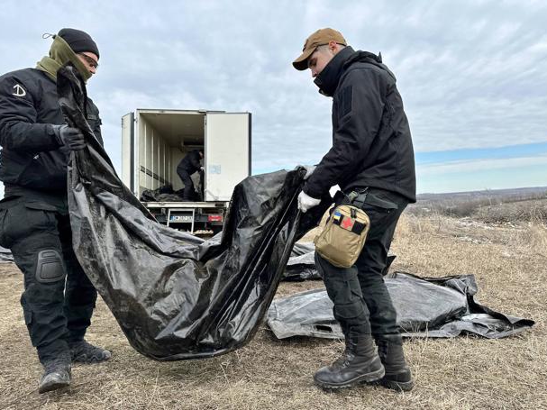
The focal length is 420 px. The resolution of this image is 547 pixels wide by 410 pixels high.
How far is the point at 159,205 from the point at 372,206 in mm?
7148

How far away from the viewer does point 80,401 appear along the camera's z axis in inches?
80.1

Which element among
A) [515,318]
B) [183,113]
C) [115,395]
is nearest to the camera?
[115,395]

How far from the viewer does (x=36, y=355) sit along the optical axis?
268 centimetres

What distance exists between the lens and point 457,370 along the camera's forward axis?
2.39m

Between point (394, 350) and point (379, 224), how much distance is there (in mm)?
681

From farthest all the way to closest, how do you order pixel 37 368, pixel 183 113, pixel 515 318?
1. pixel 183 113
2. pixel 515 318
3. pixel 37 368

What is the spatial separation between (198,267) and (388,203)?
3.46ft

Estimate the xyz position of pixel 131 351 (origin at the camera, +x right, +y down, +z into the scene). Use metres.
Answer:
(-0.93, 0.96, 2.76)

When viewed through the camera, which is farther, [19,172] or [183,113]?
[183,113]

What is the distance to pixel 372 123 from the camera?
80.3 inches

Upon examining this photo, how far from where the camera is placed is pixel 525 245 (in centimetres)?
787

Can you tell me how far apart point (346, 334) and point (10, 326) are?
2.77m

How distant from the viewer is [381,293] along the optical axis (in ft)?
7.48

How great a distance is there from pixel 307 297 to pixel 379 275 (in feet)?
4.18

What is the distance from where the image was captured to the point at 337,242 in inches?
79.2

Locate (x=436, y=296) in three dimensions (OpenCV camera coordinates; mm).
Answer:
(1314, 740, 3372)

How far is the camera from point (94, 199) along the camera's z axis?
7.53ft

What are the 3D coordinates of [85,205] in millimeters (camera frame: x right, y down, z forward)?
(-987, 5, 2205)

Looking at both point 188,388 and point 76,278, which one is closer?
point 188,388

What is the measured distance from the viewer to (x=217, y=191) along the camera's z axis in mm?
8850

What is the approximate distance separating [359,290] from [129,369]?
140 centimetres

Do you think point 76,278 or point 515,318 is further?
point 515,318
